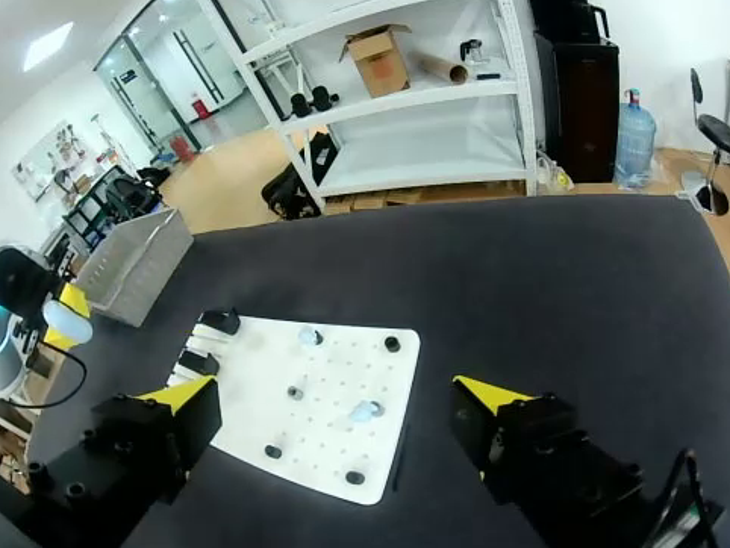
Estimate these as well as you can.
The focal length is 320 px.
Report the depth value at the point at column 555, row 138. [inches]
Roughly 48.0 inches.
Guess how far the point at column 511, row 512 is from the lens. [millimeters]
Its depth is about 165 millimeters.
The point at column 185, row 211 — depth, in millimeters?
Roughly 2710 millimeters from the viewpoint.
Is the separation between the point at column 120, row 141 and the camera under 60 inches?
no
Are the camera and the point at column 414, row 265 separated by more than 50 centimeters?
no
